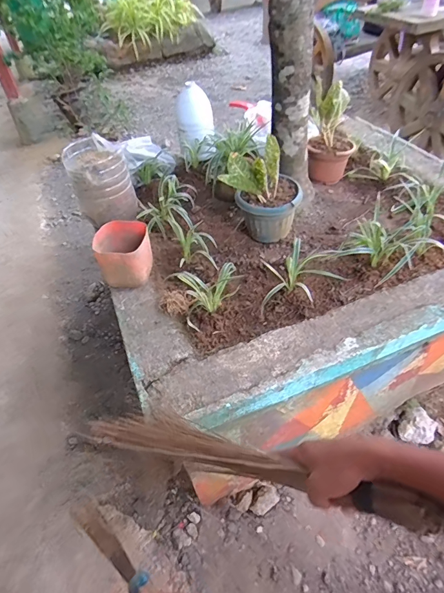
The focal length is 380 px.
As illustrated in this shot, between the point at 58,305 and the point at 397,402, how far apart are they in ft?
5.101

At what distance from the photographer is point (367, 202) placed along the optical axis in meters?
1.280

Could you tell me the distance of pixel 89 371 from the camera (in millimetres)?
1574

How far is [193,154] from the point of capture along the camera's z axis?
1490 millimetres

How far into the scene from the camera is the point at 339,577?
3.521 ft

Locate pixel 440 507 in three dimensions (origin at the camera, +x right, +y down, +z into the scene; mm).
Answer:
(205, 198, 354)

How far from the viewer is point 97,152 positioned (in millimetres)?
1260

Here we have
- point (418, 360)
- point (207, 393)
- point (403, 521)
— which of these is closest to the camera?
point (403, 521)

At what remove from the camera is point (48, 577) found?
3.512 feet

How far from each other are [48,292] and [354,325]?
1.583 metres

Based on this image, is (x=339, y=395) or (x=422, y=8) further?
(x=422, y=8)

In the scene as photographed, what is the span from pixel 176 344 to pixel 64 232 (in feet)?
5.593

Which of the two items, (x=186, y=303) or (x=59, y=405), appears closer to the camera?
(x=186, y=303)

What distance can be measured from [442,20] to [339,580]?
2.673m

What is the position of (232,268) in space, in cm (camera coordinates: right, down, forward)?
(2.9, -7.5, 101.0)

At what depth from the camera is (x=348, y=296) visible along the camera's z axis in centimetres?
99.9

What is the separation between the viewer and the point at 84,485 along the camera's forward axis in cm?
123.2

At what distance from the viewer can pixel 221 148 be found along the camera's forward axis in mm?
1298

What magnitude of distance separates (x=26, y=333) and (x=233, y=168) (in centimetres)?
128.9

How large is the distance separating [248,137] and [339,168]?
35.0cm

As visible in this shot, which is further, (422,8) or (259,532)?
(422,8)

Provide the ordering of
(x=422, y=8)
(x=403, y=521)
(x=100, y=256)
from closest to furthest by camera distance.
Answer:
(x=403, y=521) → (x=100, y=256) → (x=422, y=8)

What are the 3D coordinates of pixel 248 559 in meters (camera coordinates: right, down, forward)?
(0.077, 0.778, 1.117)
